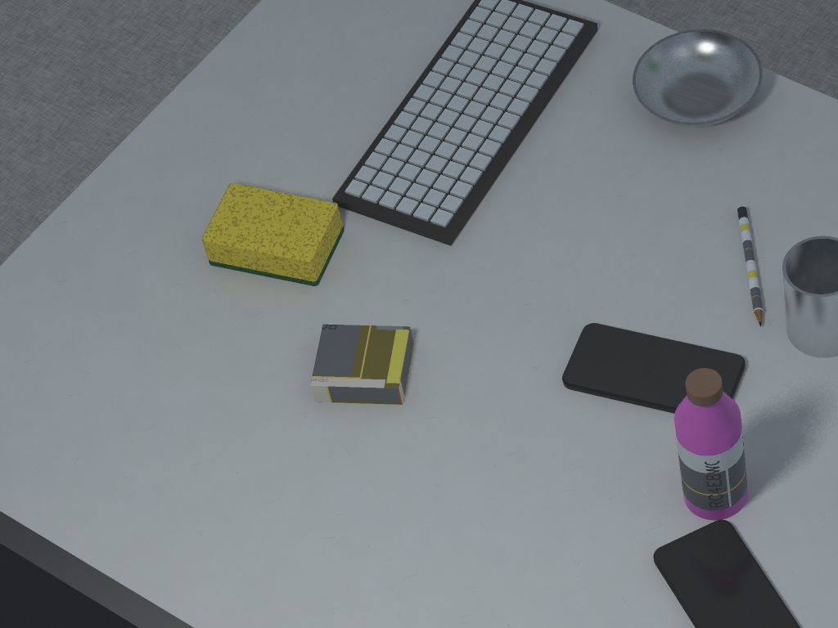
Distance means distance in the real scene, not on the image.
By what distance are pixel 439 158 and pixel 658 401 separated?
0.36 meters

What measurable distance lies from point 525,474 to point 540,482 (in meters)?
0.02

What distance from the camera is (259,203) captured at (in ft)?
8.75

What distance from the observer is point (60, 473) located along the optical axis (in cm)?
255.2

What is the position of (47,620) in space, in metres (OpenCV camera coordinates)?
(-0.264, 0.217, 1.996)

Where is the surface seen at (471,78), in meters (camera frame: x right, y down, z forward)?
(0.052, -0.231, 2.759)

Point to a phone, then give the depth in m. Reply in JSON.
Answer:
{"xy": [643, 367], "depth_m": 2.522}

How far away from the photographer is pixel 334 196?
269.4cm

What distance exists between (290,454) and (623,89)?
51.4 cm

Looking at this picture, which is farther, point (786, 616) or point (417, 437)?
point (417, 437)

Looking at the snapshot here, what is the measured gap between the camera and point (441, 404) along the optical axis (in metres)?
2.54

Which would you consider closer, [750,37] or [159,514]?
[159,514]

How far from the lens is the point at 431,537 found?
2451 mm

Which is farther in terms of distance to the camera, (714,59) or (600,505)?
(714,59)

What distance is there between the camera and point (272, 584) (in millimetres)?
2445

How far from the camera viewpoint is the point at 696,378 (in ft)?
7.60

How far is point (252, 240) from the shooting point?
2639 millimetres

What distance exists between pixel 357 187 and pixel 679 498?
0.47 metres

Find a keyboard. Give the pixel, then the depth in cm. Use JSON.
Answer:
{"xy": [465, 117], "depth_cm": 272.8}
